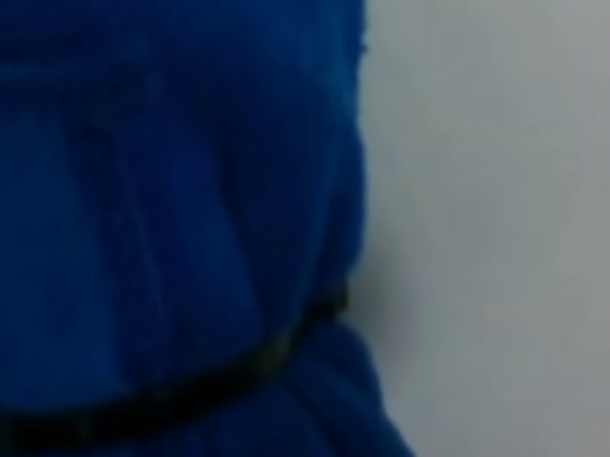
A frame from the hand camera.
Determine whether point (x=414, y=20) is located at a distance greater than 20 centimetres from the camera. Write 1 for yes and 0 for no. 0
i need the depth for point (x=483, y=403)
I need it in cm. Approximately 17.5 centimetres.
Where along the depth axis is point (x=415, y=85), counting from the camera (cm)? Approximately 16.6 centimetres.
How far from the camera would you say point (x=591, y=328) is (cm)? Approximately 17.4 centimetres.
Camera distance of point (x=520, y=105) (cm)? Approximately 16.7 centimetres.
